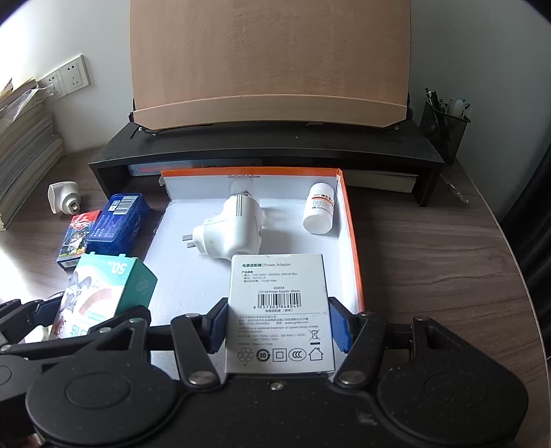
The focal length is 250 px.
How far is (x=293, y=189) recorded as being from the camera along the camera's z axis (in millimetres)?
311

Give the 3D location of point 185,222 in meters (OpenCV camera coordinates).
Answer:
(-0.114, -0.024, 0.307)

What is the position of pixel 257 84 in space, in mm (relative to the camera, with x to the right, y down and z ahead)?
(-24, -200, 284)

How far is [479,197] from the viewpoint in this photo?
32.8 centimetres

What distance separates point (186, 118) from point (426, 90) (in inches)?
15.85

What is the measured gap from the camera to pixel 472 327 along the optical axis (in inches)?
7.94

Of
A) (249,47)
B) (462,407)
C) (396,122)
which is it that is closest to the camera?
(462,407)

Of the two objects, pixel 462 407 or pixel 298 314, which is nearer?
pixel 462 407

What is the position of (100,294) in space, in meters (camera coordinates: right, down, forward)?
(-0.118, 0.035, 0.139)

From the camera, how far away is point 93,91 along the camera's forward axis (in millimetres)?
393

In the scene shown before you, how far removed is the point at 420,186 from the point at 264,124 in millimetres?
226

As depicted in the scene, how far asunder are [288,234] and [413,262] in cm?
14.7

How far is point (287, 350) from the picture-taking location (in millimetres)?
113

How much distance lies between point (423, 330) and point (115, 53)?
614mm

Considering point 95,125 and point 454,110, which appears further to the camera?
point 95,125

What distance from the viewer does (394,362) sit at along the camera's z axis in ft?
0.575

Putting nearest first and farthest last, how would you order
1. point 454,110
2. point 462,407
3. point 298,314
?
1. point 462,407
2. point 298,314
3. point 454,110

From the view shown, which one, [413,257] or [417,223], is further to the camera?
[417,223]

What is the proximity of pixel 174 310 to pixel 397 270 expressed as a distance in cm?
23.5

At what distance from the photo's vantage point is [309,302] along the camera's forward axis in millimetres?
128

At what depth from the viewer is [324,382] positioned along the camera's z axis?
0.056 m

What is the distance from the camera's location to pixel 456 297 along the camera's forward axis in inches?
8.93

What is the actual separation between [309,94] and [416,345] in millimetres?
309
